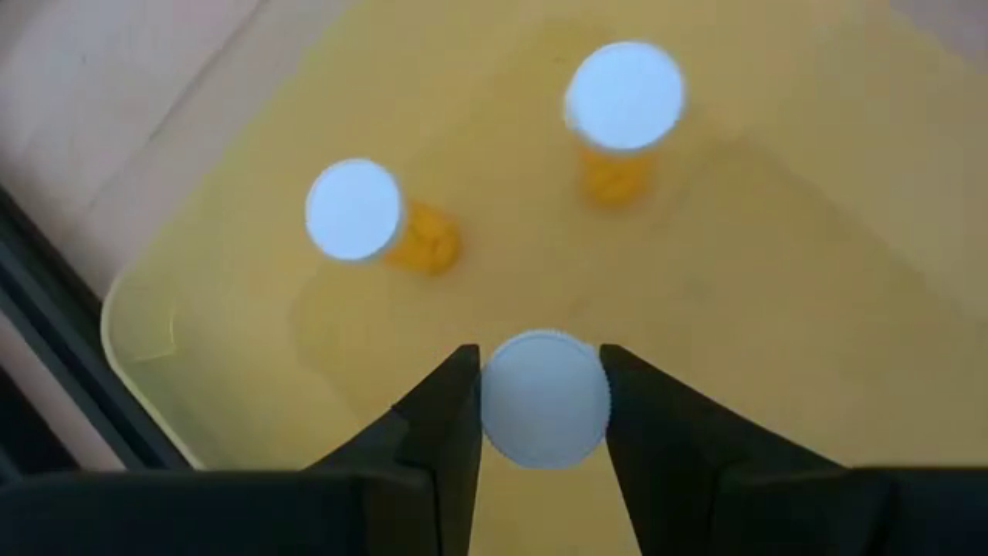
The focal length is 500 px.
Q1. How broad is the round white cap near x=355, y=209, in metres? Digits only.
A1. 0.025

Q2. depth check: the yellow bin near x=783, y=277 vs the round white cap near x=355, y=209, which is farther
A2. yellow bin

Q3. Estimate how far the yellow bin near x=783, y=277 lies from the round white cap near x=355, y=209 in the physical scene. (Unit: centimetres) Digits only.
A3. 13.7

